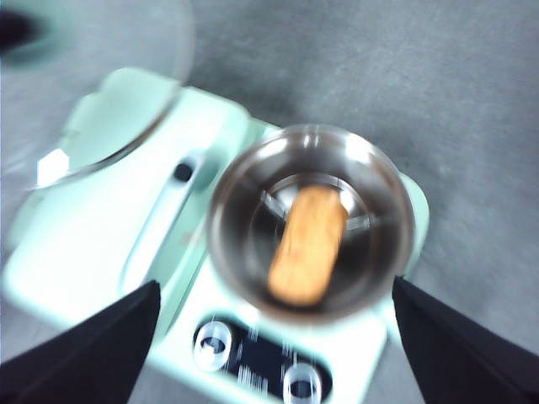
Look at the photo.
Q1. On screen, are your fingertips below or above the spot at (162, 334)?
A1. above

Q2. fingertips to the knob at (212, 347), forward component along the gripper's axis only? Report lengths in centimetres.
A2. 16.3

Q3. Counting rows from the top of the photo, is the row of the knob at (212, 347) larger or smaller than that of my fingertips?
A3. larger

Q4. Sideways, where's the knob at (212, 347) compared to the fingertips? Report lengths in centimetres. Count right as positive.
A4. -5.7

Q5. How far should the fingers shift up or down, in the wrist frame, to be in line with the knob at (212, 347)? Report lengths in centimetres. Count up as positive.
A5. -17.1

